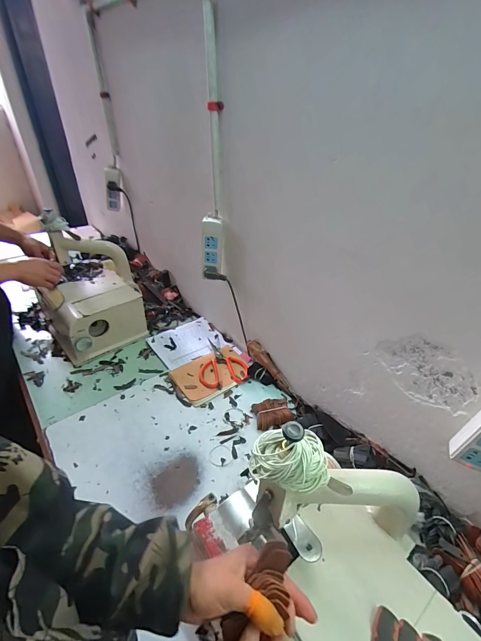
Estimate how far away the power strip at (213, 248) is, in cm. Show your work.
Edge pixels: (212, 215), (213, 274)
Real span ≈ 15.6 cm
Apparent span = √((213 - 212)² + (274 - 215)²) = 59 px
Focal length ≈ 320 px
Distance = focal length · real span / apparent span = 320 · 15.6 / 59 = 84.6 cm
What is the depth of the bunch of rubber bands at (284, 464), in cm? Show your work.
Edge pixels: (248, 461), (326, 460)
Real span ≈ 8.6 cm
Apparent span = √((326 - 248)² + (461 - 460)²) = 78 px
Distance = focal length · real span / apparent span = 320 · 8.6 / 78 = 35.3 cm
